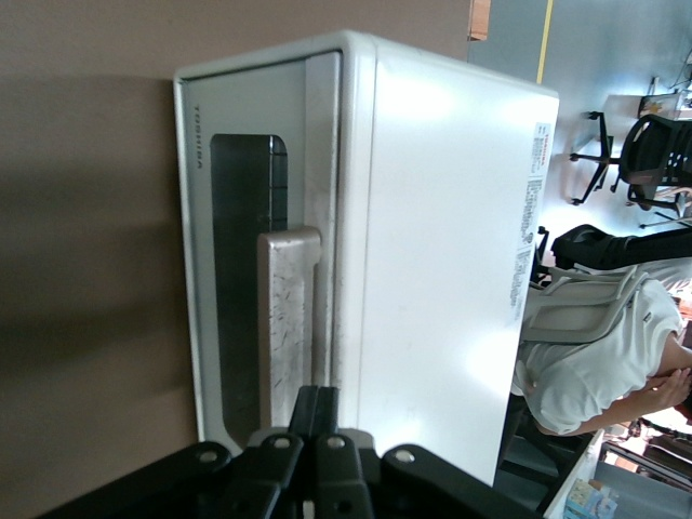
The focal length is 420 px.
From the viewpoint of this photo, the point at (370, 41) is 16.7 cm away.
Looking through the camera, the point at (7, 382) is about 27.8 cm away.
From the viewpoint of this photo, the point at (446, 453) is 29.6 cm away.
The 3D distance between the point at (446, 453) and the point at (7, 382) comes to 30.5 cm.
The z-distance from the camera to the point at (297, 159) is 19.4 cm.
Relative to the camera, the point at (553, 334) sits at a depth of 123.1 cm.
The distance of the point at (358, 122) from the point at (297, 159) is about 3.8 cm.
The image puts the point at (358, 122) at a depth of 17.1 cm.
